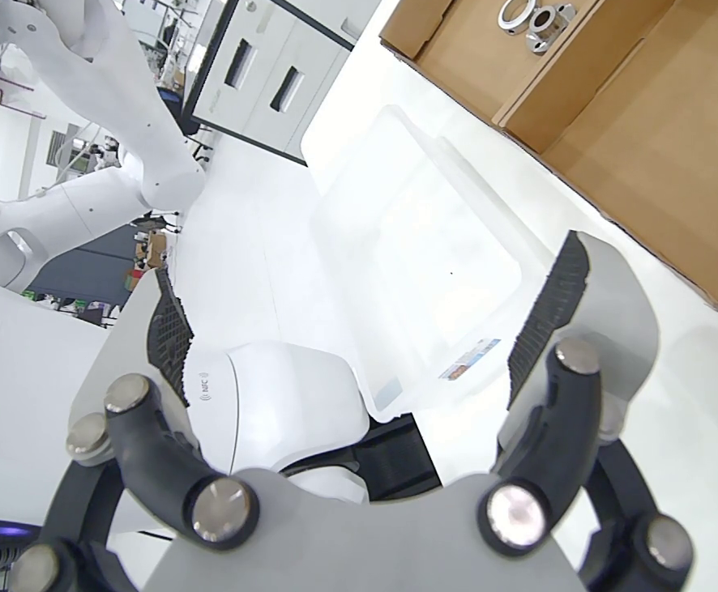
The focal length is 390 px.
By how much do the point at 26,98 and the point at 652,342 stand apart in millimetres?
7248

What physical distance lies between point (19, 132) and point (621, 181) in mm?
7259

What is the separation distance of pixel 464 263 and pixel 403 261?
0.11 metres

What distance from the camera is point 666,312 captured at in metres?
0.27

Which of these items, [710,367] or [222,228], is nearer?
[710,367]

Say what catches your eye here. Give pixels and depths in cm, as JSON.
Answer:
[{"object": "small printed sticker", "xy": [470, 356], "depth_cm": 34.3}]

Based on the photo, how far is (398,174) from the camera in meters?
0.53

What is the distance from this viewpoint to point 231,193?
3.94m

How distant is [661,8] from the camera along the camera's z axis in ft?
0.92

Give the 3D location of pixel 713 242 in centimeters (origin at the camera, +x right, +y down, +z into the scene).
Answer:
(24.5, -3.4, 24.8)

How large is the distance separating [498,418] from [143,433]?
34.7 cm

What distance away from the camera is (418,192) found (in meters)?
0.51

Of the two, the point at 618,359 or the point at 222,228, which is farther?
the point at 222,228

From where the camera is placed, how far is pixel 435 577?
0.06 metres

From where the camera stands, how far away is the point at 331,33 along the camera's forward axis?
0.91m

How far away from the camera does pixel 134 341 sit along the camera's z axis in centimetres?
9.5

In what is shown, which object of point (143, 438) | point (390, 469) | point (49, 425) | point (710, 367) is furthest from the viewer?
point (390, 469)

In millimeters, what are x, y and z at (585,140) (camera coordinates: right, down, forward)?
(206, -141, 331)
